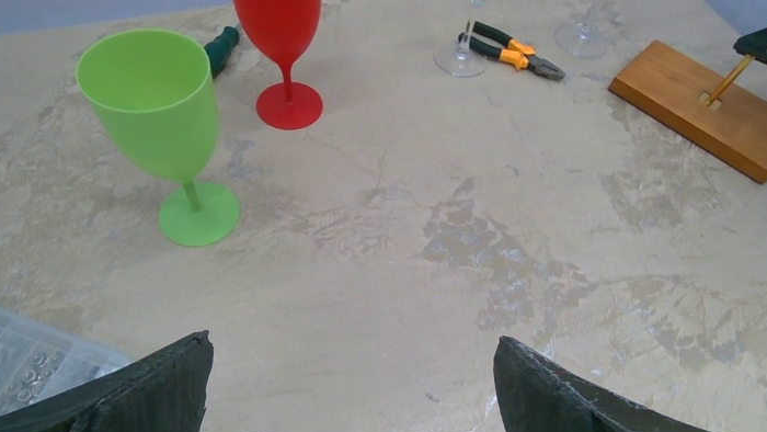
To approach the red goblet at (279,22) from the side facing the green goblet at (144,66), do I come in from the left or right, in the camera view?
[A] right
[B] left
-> [B]
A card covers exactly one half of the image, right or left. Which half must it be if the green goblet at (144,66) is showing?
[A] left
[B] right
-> [B]
